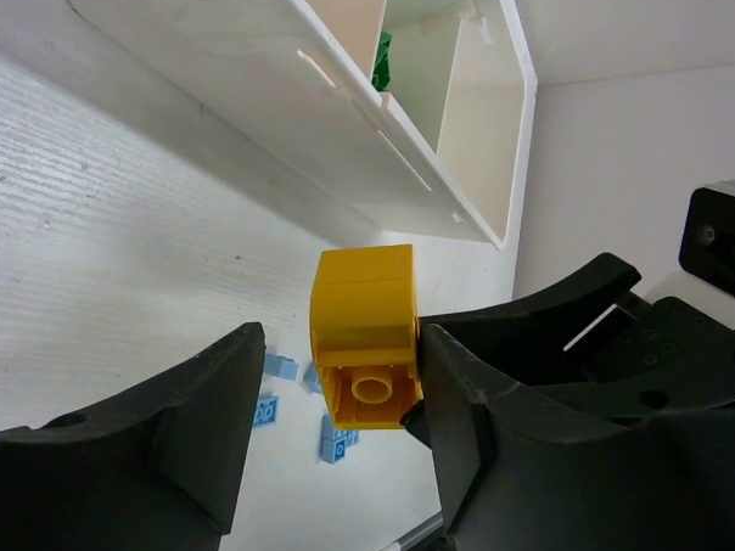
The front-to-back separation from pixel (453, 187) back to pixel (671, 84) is 543 mm.
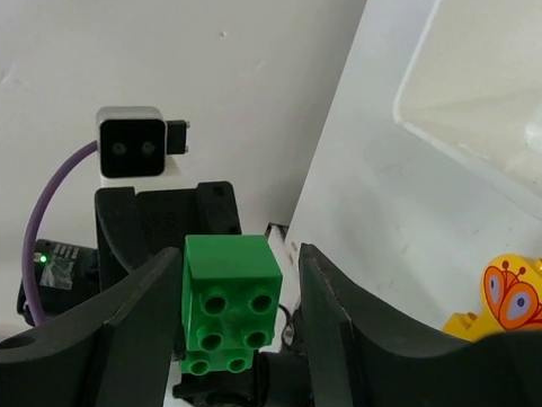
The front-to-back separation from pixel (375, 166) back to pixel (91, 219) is 211 mm.
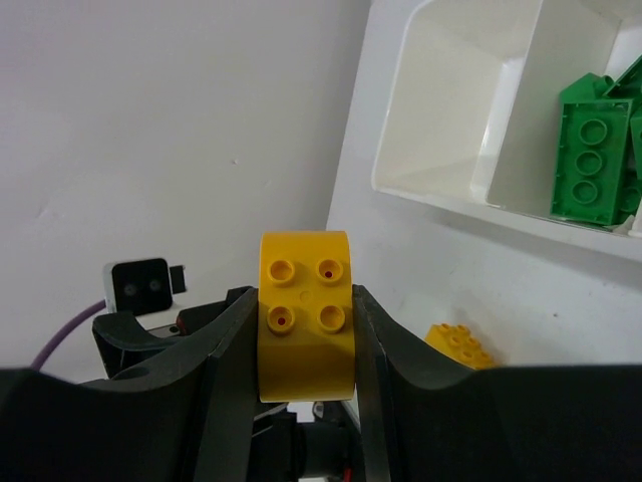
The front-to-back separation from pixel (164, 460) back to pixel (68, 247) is 569 mm.
